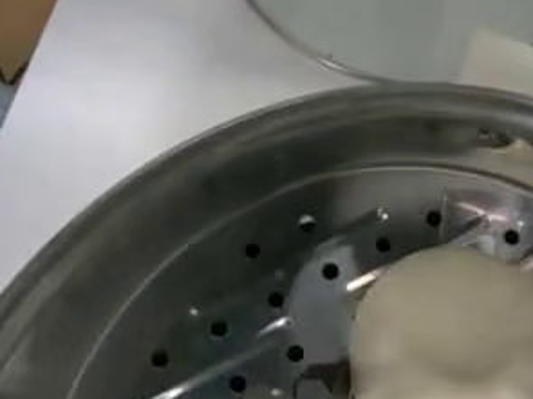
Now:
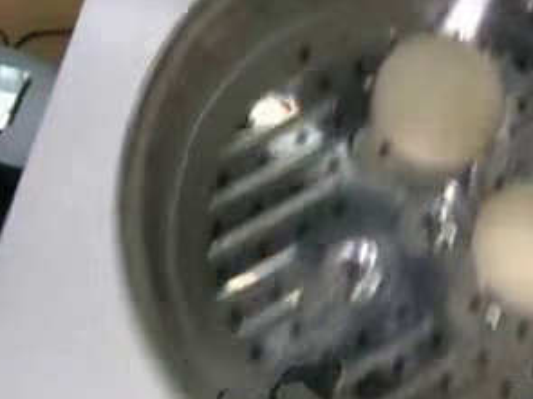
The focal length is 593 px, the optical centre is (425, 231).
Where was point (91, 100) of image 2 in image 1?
[13, 227]
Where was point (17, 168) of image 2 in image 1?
out of view
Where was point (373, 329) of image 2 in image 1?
out of view
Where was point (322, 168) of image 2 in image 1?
out of view
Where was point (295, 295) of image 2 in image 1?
out of view
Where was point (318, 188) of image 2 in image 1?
out of view
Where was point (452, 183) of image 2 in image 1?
out of view
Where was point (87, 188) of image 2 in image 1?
out of view
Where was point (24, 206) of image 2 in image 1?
out of view
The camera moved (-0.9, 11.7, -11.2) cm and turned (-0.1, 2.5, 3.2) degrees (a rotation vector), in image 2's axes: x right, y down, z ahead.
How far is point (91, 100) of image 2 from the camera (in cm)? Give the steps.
In image 1: (13, 227)
Lens distortion: too large to triangulate
Depth ≈ 47.2 cm
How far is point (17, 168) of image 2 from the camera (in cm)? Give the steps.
In image 1: out of view, so can't triangulate
Depth ≈ 93.1 cm
